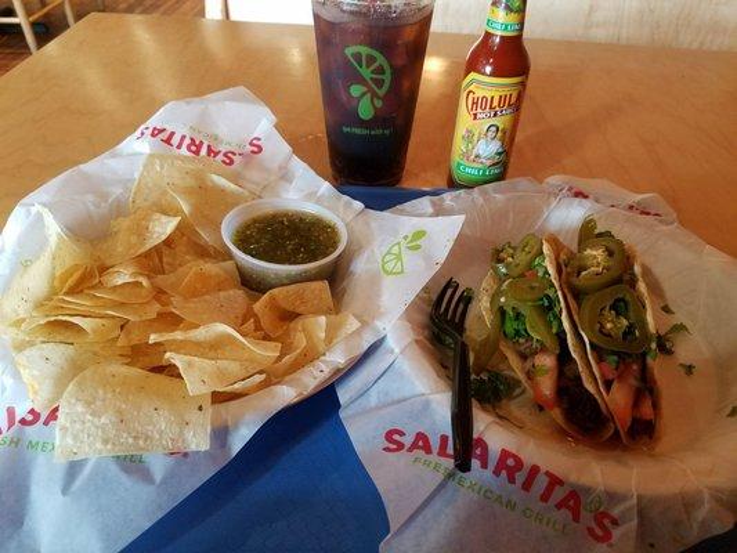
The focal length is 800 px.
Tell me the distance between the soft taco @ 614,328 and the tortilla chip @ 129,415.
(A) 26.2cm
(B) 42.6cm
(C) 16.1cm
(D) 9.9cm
(A)
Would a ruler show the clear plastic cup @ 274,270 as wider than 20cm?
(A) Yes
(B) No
(B)
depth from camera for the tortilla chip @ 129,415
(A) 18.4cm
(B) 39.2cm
(B)
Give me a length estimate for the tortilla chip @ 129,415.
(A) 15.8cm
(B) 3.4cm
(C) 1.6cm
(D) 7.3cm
(D)
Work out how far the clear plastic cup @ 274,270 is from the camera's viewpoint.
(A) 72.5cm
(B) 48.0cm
(B)
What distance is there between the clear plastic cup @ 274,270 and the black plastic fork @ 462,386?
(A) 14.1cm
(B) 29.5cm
(A)
